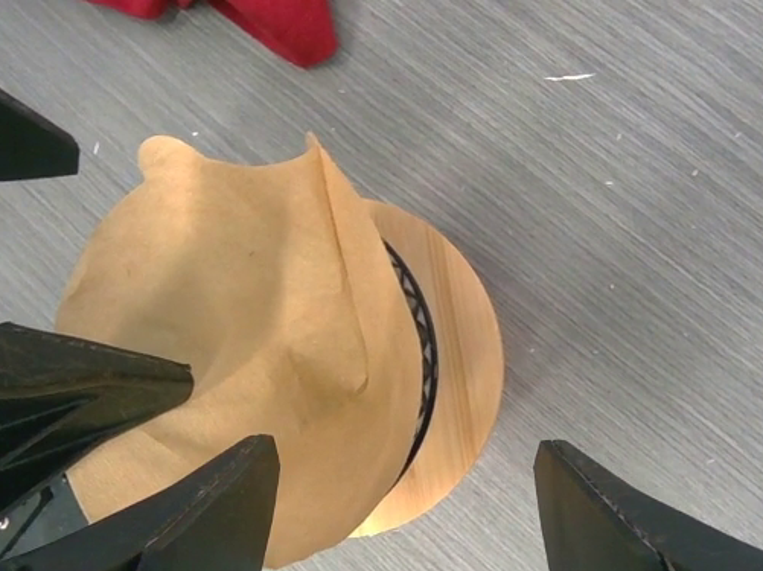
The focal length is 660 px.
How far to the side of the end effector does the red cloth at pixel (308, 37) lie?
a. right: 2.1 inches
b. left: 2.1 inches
b
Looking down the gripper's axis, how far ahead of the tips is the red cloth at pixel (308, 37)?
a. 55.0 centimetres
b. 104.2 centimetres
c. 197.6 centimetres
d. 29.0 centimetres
d
